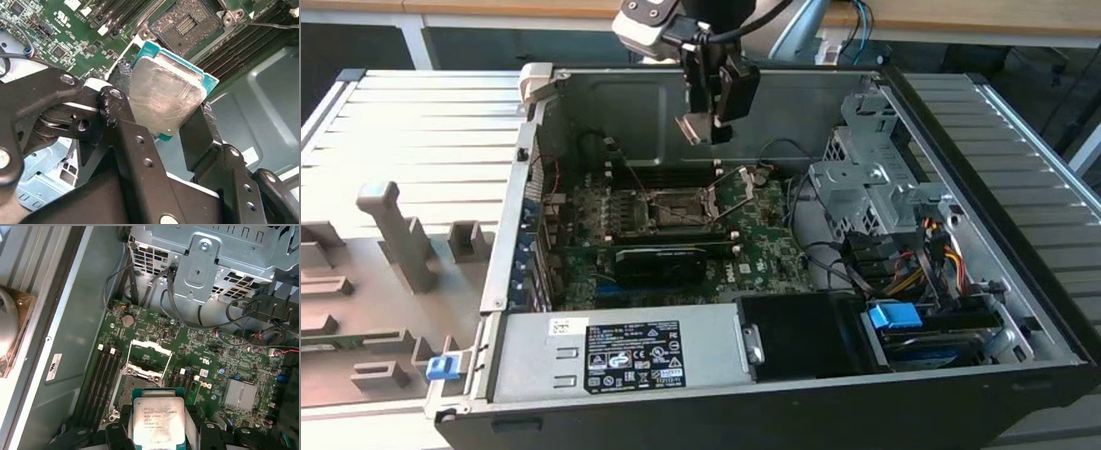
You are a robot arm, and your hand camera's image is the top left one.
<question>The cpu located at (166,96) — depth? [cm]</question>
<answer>14.5 cm</answer>
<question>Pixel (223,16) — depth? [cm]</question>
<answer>26.8 cm</answer>
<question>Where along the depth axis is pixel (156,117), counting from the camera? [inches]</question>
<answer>6.0 in</answer>
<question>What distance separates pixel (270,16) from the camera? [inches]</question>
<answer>10.7 in</answer>
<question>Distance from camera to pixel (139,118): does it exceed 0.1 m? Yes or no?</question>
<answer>yes</answer>
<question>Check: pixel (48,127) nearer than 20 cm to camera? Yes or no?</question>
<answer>yes</answer>
